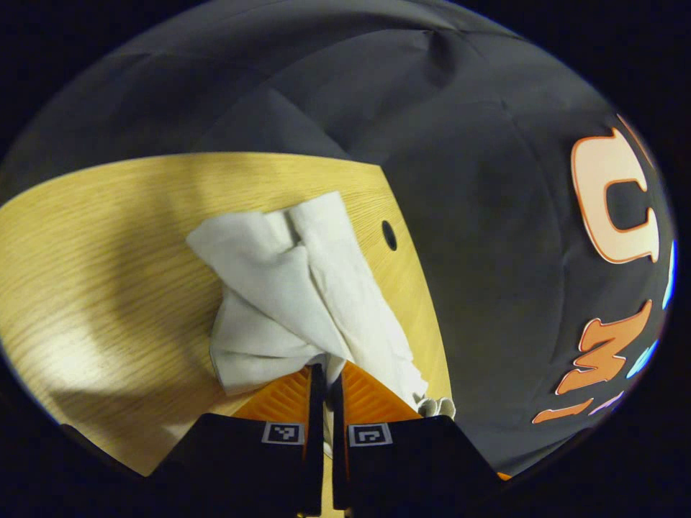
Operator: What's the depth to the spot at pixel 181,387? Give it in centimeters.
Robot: 6.9
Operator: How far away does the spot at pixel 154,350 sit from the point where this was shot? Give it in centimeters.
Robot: 6.7
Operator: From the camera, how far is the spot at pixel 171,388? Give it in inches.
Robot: 2.6
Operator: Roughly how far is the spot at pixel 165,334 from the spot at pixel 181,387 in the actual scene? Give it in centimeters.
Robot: 3.0
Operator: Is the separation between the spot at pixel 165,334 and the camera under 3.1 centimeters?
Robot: No.
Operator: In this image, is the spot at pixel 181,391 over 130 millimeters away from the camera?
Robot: No.
